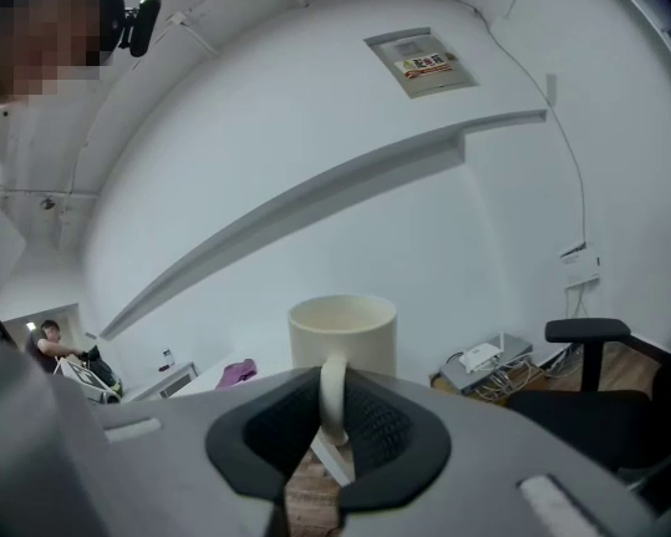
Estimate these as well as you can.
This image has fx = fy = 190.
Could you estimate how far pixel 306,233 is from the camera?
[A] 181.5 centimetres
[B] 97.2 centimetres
B
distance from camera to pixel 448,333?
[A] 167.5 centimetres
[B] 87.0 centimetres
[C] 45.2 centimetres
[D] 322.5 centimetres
B
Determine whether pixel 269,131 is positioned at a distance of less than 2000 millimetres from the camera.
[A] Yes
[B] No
A
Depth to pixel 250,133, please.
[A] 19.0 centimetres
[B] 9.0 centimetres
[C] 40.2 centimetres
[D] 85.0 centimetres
D
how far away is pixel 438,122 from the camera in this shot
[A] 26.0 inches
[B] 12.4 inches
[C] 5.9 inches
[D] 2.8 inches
A
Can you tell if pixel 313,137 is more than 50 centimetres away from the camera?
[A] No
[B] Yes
B
